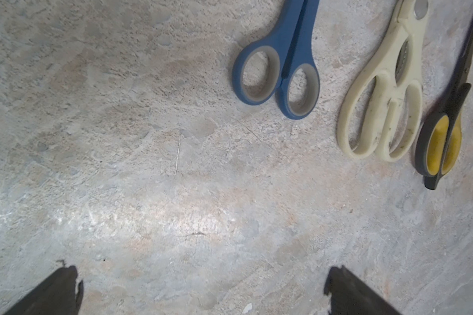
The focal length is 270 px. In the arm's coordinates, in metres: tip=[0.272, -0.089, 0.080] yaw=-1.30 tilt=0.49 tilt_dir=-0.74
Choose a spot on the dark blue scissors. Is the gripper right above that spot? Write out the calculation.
Dark blue scissors: pixel (285, 44)
Where the gripper would land: (156, 192)
Gap right in the image: about 0.079 m
Gap up in the image: about 0.079 m
Image right, in the arm's axes = (cos(yaw), sin(yaw)) = (cos(-1.30), sin(-1.30)) = (0.267, -0.964)
Image up, in the arm's axes = (-sin(yaw), cos(yaw)) = (0.964, 0.267)
Move = gap right * image right + gap up * image up = 0.079 * (0.267, -0.964) + 0.079 * (0.964, 0.267) = (0.097, -0.055) m
Goal = tip + move = (0.272, -0.089) + (0.097, -0.055) = (0.369, -0.144) m
Length of the move = sqrt(0.097^2 + (-0.055)^2) = 0.112 m
Lined up (within 0.02 m)? 0.112 >= 0.02, so no
